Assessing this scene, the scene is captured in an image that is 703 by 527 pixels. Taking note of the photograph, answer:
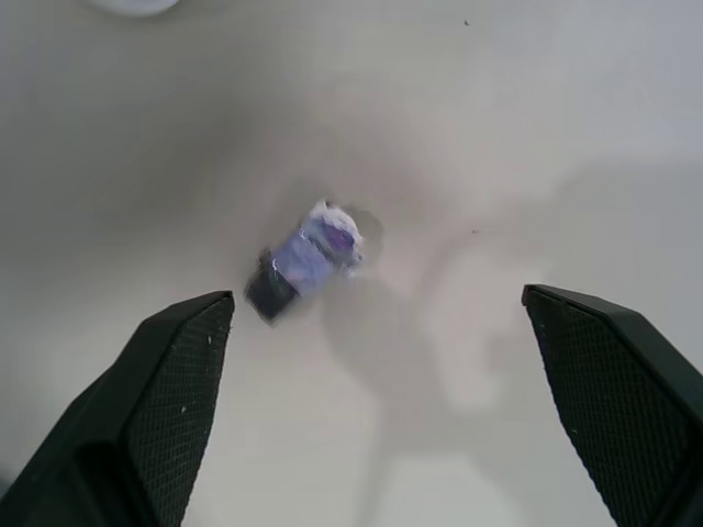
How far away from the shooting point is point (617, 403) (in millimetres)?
71

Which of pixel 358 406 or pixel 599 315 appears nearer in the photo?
pixel 599 315

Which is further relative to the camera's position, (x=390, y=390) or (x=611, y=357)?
(x=390, y=390)

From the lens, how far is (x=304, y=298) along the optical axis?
170 mm

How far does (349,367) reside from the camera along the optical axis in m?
0.171

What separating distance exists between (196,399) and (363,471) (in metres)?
0.112

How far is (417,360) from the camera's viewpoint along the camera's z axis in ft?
0.569

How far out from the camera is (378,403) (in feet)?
0.564

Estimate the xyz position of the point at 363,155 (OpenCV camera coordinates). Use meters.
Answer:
(0.007, -0.043, 0.174)

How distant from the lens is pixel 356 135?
174mm

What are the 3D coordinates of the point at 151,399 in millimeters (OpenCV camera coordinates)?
(-28, 20, 62)

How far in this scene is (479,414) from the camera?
0.561ft

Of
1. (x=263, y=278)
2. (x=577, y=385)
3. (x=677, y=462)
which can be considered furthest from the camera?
(x=263, y=278)

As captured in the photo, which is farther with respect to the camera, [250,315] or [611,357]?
[250,315]

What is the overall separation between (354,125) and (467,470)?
14.4cm

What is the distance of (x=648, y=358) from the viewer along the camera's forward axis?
6.5cm

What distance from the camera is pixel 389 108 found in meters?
0.175

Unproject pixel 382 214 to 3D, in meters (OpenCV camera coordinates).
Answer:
(0.015, -0.019, 0.173)

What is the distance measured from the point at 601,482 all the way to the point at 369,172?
0.421ft

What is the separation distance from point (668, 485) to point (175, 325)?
7.9cm

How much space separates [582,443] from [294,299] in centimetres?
9.9

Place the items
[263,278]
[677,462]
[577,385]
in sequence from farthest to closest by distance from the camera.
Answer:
[263,278] > [577,385] > [677,462]

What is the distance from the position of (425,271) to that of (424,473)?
0.080m
